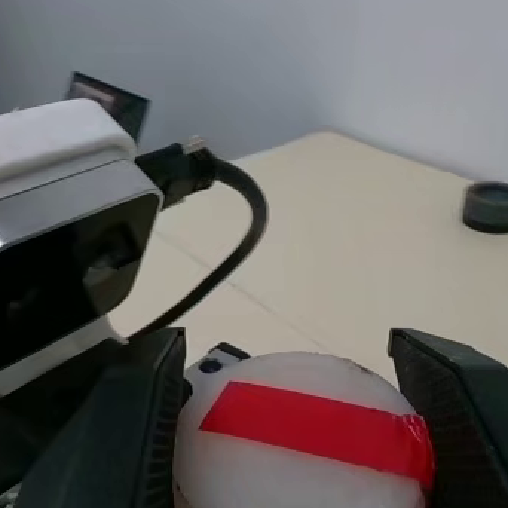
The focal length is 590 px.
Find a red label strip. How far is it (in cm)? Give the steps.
Position in the image: (349, 432)
Endpoints: (217, 398), (431, 455)
Size in the image = √((431 − 217)² + (455 − 398)²) = 221 px
True size ≈ 3.2 cm
Depth = focal length × true size ÷ size in the image = 590 × 3.2 ÷ 221 = 8.5 cm
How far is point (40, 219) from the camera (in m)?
0.105
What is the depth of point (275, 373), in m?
0.095
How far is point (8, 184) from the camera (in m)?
0.108
